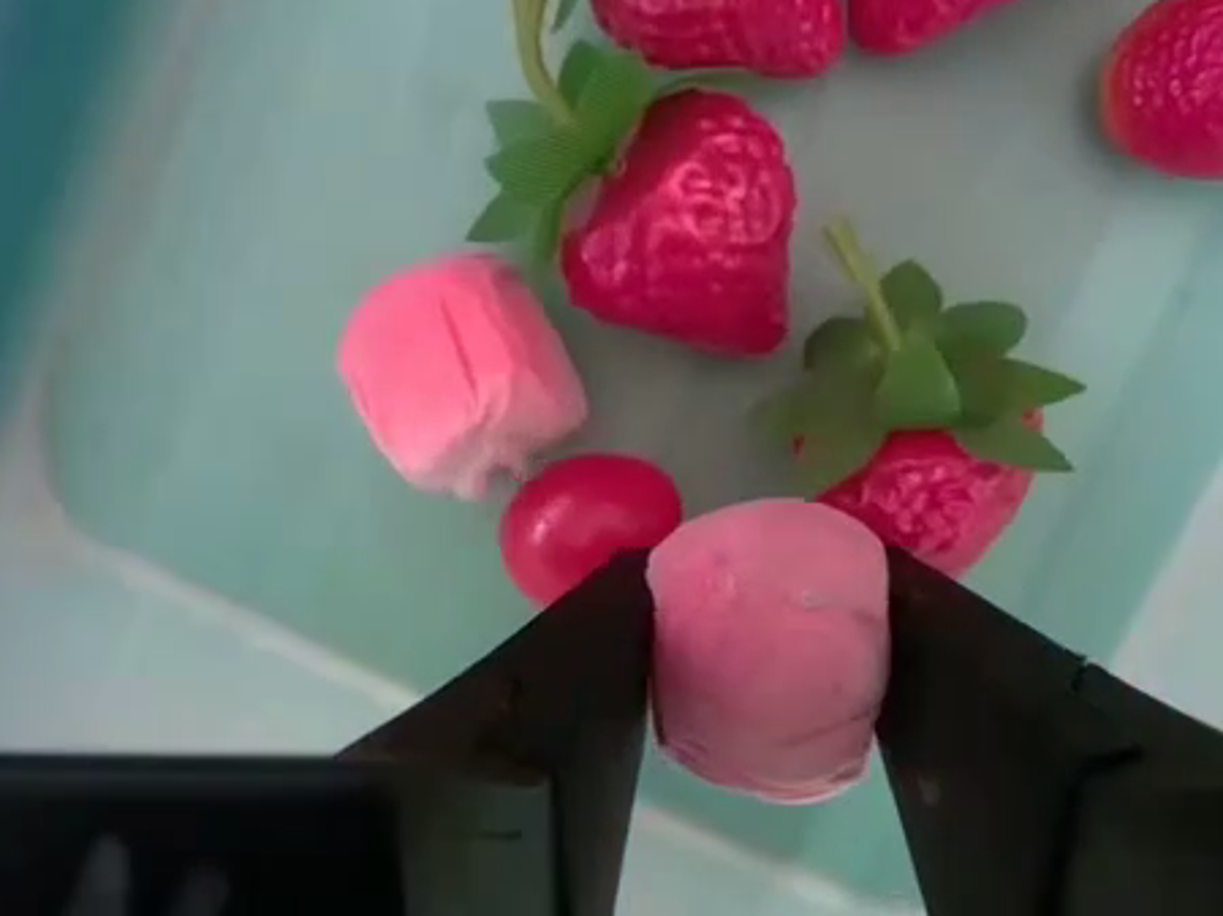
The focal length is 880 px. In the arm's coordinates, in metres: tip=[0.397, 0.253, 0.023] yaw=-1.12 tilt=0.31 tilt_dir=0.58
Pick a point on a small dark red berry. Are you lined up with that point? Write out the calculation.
Small dark red berry: at (588, 520)
Going straight down, the gripper lands at: (763, 590)
Error right in the image ~ -0.022 m
Error up in the image ~ 0.008 m
Image right, in the arm's axes = (cos(yaw), sin(yaw)) = (cos(-1.12), sin(-1.12)) = (0.436, -0.900)
Image up, in the arm's axes = (-sin(yaw), cos(yaw)) = (0.900, 0.436)
Move = error right * image right + error up * image up = -0.022 * (0.436, -0.900) + 0.008 * (0.900, 0.436) = (-0.002, 0.023) m
Goal = tip + move = (0.397, 0.253) + (-0.002, 0.023) = (0.395, 0.276) m
Length of the move = sqrt((-0.002)**2 + 0.023**2) = 0.023 m
Lined up (within 0.02 m)? 0.023 >= 0.02, so no
